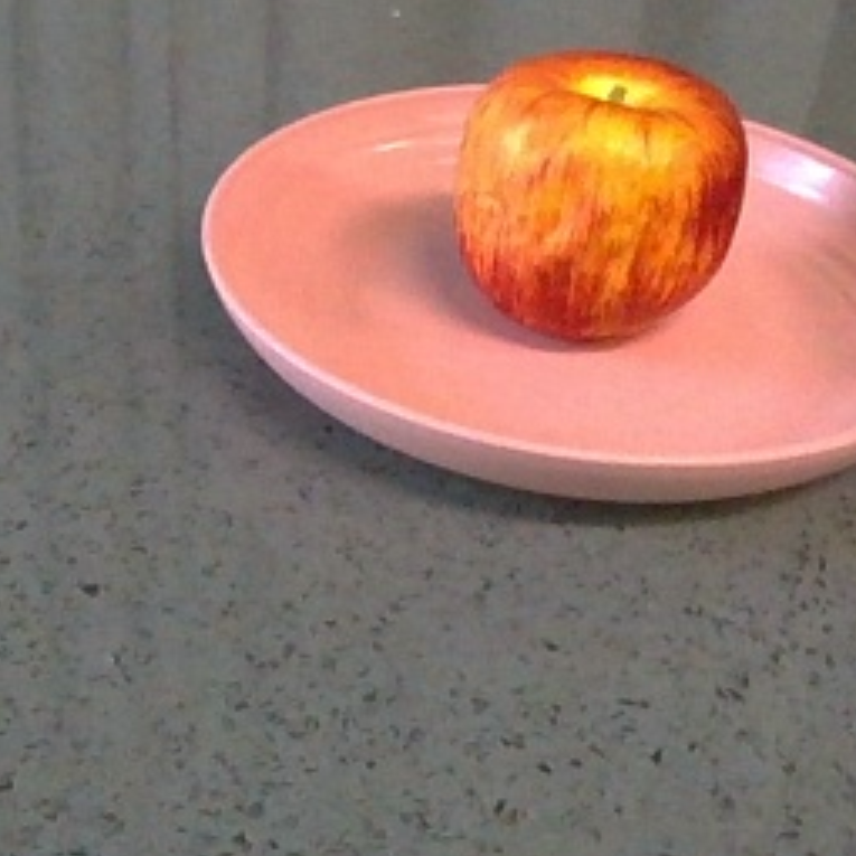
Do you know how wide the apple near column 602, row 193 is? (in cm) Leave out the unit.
6.5
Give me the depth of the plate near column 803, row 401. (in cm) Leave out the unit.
31.6
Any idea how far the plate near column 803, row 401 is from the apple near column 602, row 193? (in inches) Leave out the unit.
2.8
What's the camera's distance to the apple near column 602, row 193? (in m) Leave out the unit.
0.301
